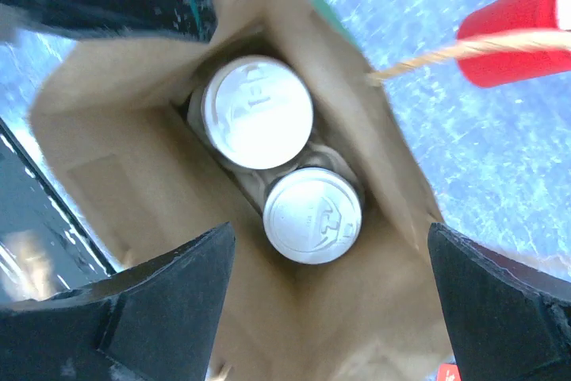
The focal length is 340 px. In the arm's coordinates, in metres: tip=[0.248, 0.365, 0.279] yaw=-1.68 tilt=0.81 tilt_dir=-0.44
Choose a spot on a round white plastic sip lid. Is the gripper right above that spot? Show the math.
Round white plastic sip lid: at (312, 208)
Where the gripper would land: (275, 188)
Error right in the picture ≈ 0.031 m
Error up in the picture ≈ -0.018 m
Picture right, in the arm's axes = (cos(yaw), sin(yaw)) = (cos(-1.68), sin(-1.68)) = (-0.109, -0.994)
Picture up, in the arm's axes = (-sin(yaw), cos(yaw)) = (0.994, -0.109)
Move = error right · picture right + error up · picture up = 0.031 · (-0.109, -0.994) + (-0.018) · (0.994, -0.109) = (-0.021, -0.029) m
Target = tip + move = (0.248, 0.365) + (-0.021, -0.029) = (0.227, 0.336) m
Length of the move = √((-0.021)² + (-0.029)²) = 0.036 m
Lined up (within 0.02 m)? 0.036 ≥ 0.02, so no
